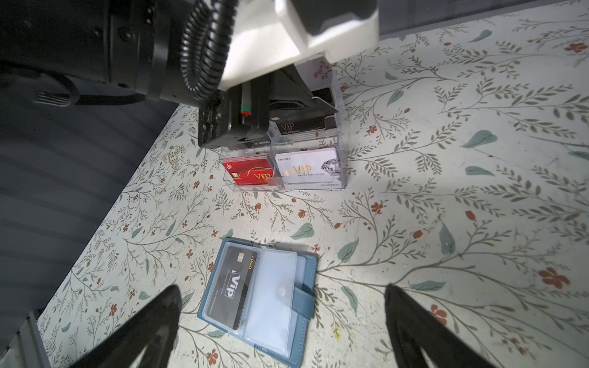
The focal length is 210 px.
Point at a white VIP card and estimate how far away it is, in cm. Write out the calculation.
Pixel: (305, 167)
Endpoints: (280, 174), (339, 167)
Size in pixels = √((339 - 280)² + (174 - 167)²) = 59 px
Actual size ≈ 8.5 cm
Distance from the camera = focal length · actual size / size in pixels = 210 · 8.5 / 59 = 30.3 cm
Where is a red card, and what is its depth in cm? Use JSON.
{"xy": [248, 171], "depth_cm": 32.7}
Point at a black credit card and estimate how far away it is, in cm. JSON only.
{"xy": [232, 285], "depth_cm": 27.5}
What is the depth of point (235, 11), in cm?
8.1
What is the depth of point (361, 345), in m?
0.20
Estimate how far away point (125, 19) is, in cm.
10.0
